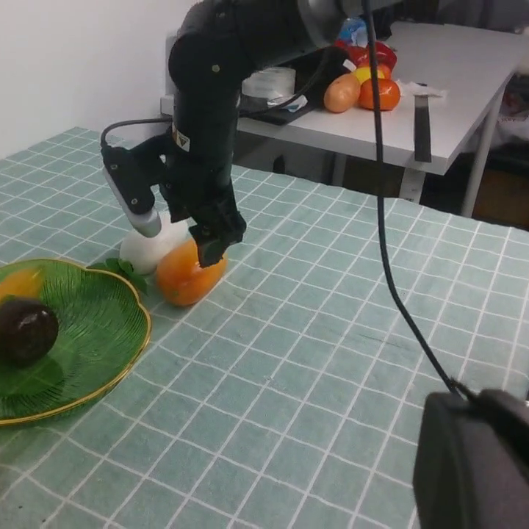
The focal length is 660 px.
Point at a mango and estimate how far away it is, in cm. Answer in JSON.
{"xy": [182, 275], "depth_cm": 69.7}
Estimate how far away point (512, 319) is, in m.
0.733
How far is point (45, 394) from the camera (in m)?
0.583
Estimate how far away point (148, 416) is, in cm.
58.9
